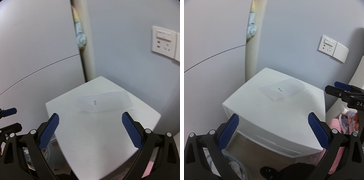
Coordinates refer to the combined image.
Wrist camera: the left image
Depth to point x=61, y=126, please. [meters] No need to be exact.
0.26 m

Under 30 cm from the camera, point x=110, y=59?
no

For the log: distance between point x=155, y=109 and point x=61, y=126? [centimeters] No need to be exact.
41 cm

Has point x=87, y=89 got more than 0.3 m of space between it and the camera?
yes

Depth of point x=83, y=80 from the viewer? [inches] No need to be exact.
22 in

